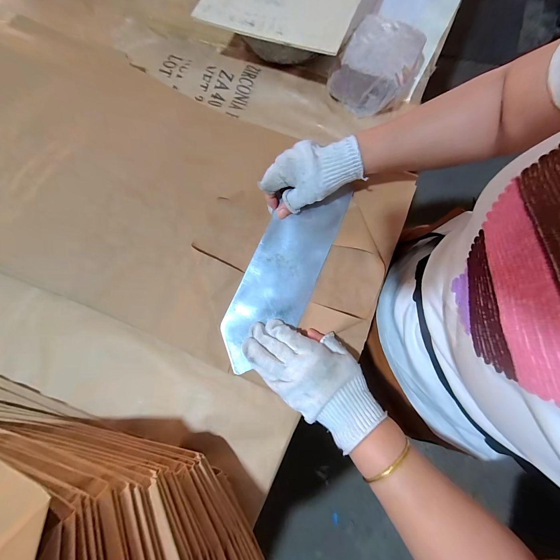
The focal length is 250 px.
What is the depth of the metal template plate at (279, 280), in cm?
35.8
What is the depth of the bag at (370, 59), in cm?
42.3
